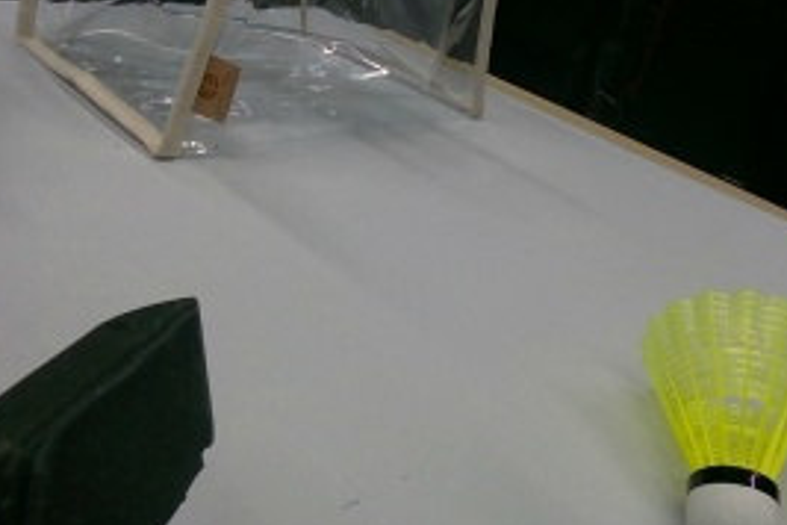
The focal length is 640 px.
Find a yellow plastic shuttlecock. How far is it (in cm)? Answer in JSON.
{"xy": [738, 349], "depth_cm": 20.8}
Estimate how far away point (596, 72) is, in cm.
185.7
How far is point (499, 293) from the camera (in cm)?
29.4
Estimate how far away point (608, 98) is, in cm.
189.5
